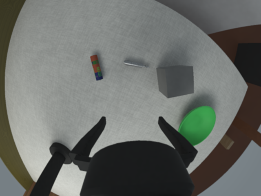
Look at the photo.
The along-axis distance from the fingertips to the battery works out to 5.9 cm.
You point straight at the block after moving 7.2 cm to the right and 5.8 cm up.
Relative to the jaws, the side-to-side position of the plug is 0.6 cm to the right.
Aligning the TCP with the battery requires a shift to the left.
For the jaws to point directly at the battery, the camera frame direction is up.
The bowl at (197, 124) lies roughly 21.2 cm from the fingertips.
